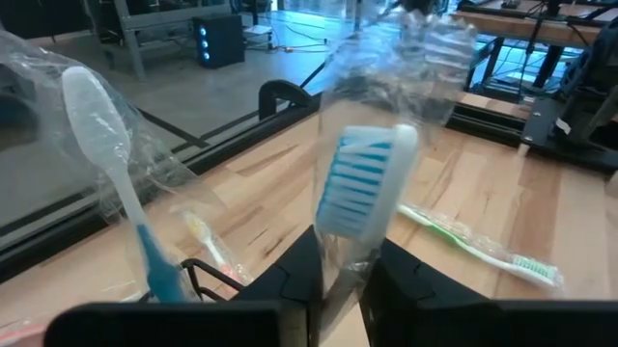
Q1. what move, relative to the hand itself, reaches the wrapped blue toothbrush at column 363, row 188
I need it in m.
A1. 0.002 m to the right, 0.027 m up and 0.027 m back

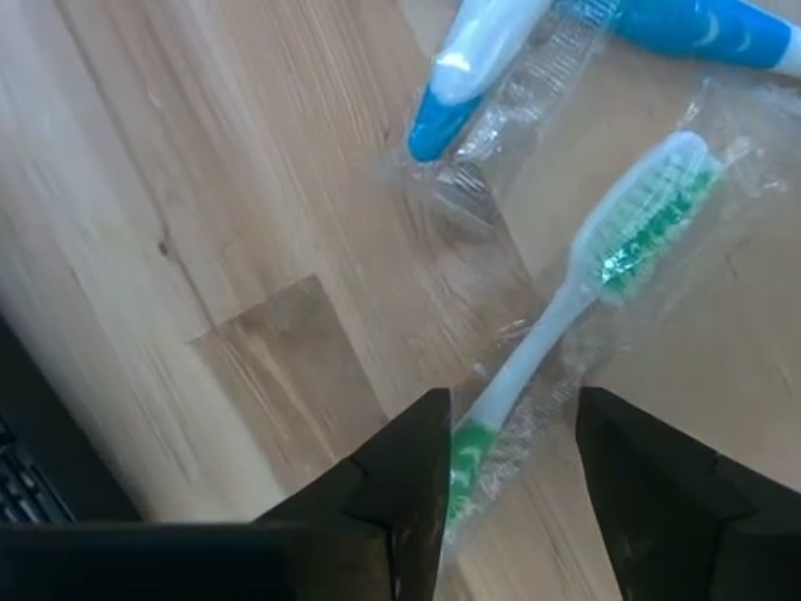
Q2. what move, relative to the hand itself, reaches the wrapped green toothbrush at column 578, row 309
I need it in m.
A2. 0.011 m to the right, 0.017 m up and 0.005 m forward

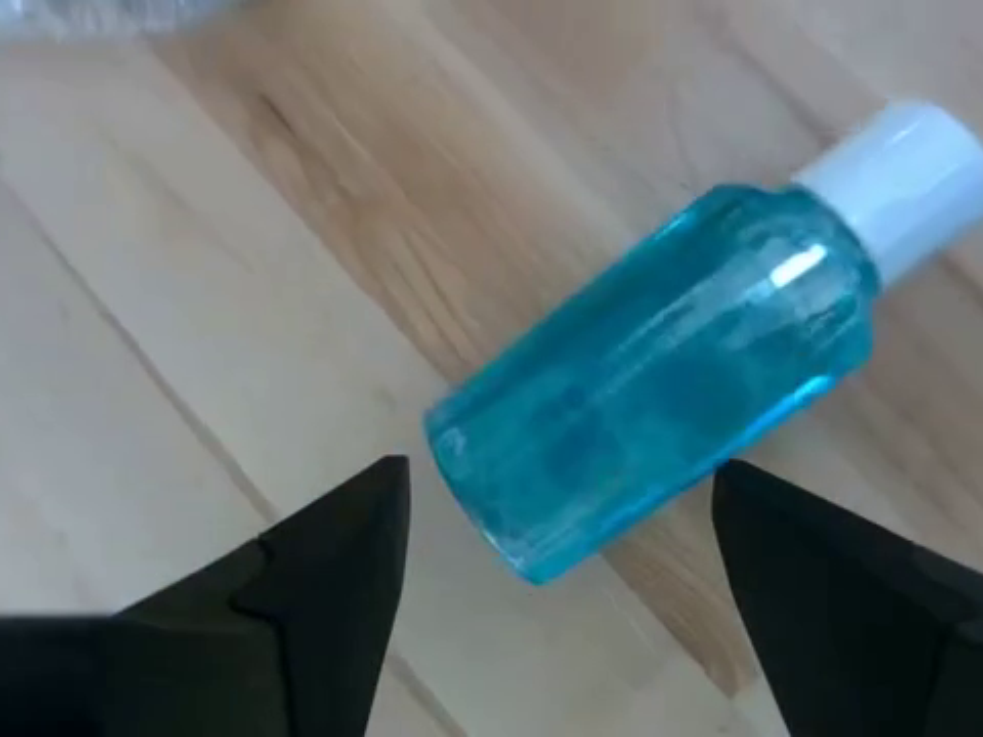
Q3. what move, relative to the hand itself, reaches the white cap
I need it in m.
A3. 0.051 m to the right, 0.047 m up and 0.008 m forward

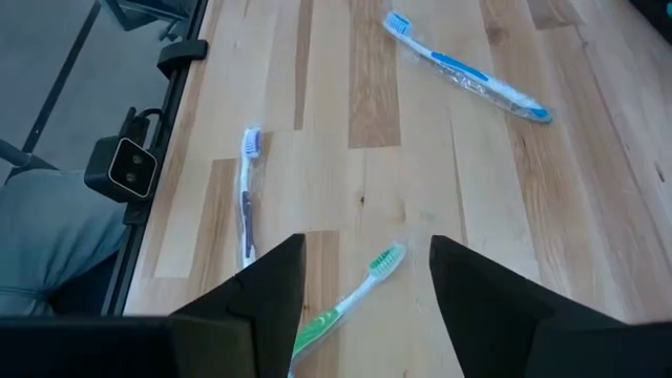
Q4. what move, relative to the hand itself, reaches the green toothbrush at column 347, row 302
I need it in m.
A4. 0.004 m to the left, 0.103 m down and 0.103 m forward

